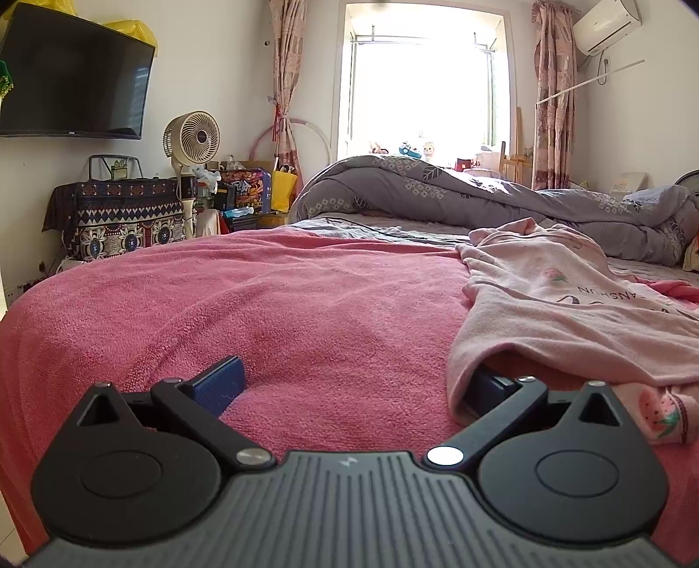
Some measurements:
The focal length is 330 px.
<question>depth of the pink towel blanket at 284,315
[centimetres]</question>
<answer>It's about 19.6 cm away.</answer>
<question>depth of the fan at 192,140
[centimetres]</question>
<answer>It's about 119.5 cm away.</answer>
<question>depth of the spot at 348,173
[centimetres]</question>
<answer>It's about 111.1 cm away.</answer>
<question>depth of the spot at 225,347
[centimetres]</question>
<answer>It's about 15.3 cm away.</answer>
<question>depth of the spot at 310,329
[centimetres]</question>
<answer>It's about 18.1 cm away.</answer>
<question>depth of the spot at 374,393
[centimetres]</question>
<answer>It's about 12.9 cm away.</answer>
